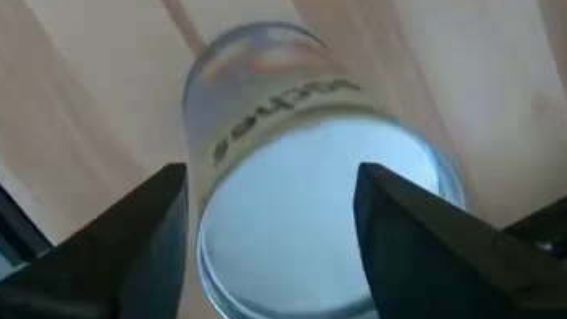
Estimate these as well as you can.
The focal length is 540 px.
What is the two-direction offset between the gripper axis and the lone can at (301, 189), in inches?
right by 0.3; down by 0.3
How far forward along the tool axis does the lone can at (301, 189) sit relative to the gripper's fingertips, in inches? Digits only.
0.5
